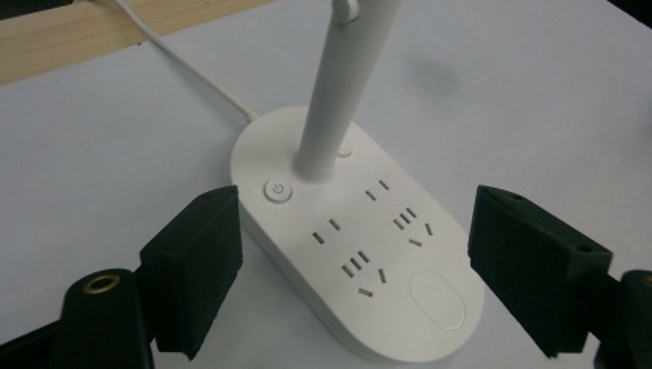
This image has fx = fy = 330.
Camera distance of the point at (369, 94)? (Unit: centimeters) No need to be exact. 29 cm.
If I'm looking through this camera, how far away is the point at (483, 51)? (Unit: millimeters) 356 mm.
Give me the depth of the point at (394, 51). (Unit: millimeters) 325 mm.
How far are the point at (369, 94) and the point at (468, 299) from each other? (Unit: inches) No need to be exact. 7 in.
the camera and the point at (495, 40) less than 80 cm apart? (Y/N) Y.
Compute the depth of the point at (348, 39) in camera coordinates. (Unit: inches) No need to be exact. 5 in.
